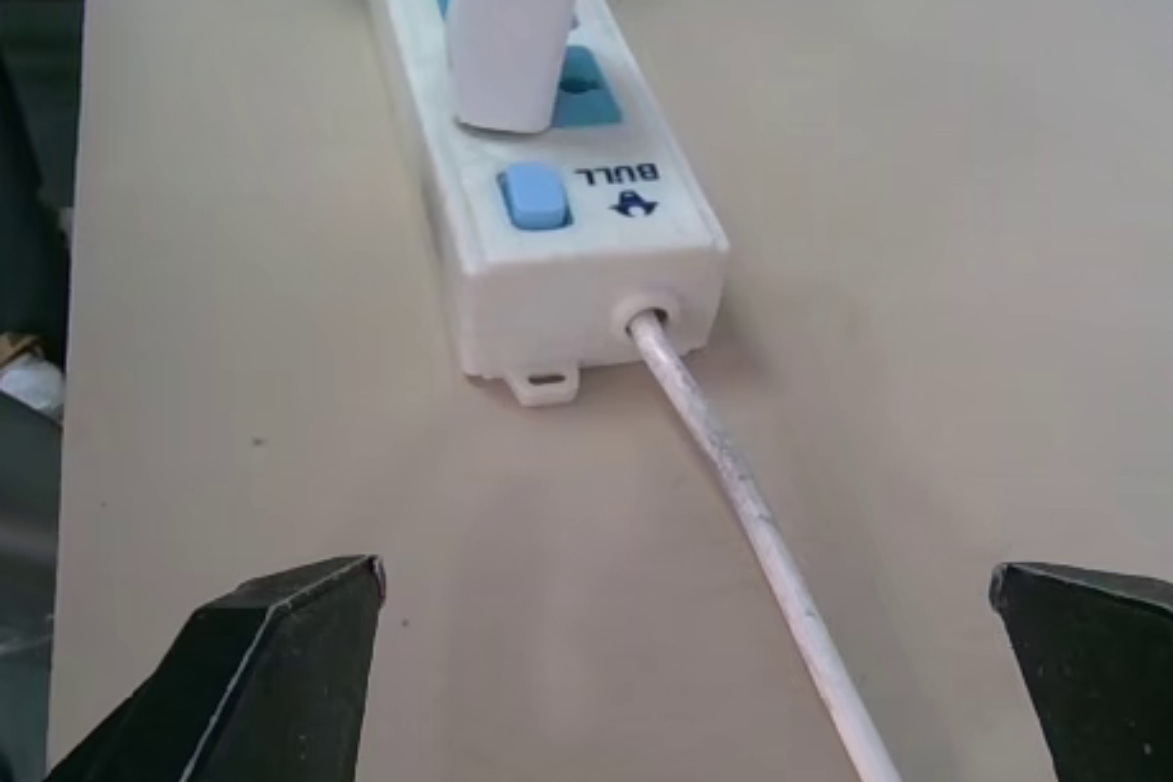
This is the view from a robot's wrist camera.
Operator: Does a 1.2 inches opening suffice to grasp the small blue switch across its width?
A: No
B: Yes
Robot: B
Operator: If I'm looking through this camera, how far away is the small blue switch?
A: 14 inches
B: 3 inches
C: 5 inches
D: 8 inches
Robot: D
